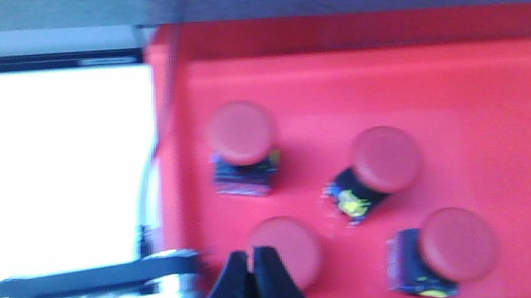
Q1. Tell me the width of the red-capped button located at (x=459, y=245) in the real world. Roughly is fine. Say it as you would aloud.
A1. four centimetres

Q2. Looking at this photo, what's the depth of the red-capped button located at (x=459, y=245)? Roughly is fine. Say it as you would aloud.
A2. twenty-three centimetres

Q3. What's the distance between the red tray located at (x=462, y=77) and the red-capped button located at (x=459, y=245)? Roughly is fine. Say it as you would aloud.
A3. eighteen centimetres

